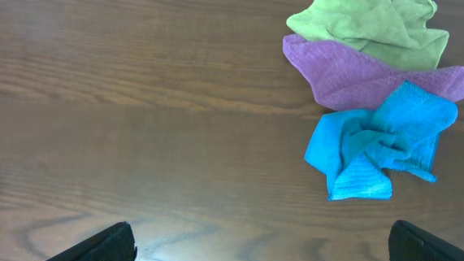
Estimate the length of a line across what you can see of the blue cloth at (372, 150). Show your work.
Real size: about 21.0 cm
Opposite edges: (322, 172), (457, 116)
Size in pixels = sqrt((457 - 322)^2 + (172 - 116)^2) = 146 px
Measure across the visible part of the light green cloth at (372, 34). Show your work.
Real size: about 23.9 cm
Opposite edges: (299, 34), (448, 34)
Size in pixels = 448 - 299 = 149 px
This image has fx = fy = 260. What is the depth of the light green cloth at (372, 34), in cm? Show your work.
Depth = focal length * real size / size in pixels = 260 * 23.9 / 149 = 41.7 cm
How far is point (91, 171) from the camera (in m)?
0.41
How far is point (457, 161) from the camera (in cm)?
39.8
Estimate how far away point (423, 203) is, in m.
0.38
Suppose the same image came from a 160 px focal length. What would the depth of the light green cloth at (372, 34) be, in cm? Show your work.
Depth = focal length * real size / size in pixels = 160 * 23.9 / 149 = 25.7 cm
